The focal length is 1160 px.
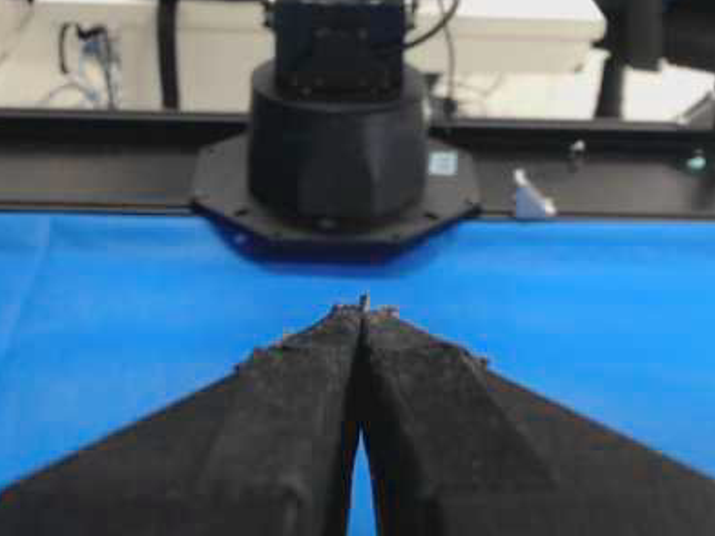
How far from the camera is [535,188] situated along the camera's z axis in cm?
91.6

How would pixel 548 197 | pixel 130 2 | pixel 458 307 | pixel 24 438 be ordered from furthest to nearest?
pixel 130 2, pixel 548 197, pixel 458 307, pixel 24 438

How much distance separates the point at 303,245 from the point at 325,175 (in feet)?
0.168

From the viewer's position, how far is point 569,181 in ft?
3.047

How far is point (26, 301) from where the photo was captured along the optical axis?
2.424 ft

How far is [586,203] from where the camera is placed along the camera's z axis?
894 mm

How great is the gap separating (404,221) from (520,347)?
144mm

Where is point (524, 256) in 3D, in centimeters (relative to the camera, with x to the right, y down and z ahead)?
(11.6, -0.8, 81.3)

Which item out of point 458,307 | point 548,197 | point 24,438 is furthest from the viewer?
point 548,197

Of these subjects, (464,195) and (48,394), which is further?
(464,195)

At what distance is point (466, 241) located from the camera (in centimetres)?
83.0

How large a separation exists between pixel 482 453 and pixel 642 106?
1.868m

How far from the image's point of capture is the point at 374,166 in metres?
0.780

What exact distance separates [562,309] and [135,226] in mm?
309

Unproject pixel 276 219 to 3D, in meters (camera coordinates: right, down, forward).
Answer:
(-0.056, -0.034, 0.806)

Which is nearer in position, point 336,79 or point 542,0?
point 336,79

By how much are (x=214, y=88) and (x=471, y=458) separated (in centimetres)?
150.3

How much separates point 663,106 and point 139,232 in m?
1.255

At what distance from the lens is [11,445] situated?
61.0 centimetres

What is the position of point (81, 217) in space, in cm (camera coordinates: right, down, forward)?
(-20.2, -3.7, 84.5)

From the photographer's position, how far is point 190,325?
2.361 feet

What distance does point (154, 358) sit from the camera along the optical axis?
68.7 centimetres

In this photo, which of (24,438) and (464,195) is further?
(464,195)
